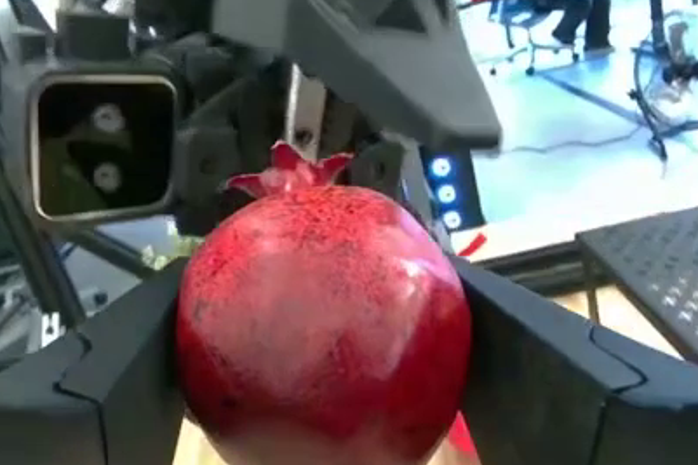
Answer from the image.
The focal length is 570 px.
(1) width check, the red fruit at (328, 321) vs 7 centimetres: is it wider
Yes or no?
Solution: no
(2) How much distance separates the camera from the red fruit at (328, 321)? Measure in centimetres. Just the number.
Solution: 7.2
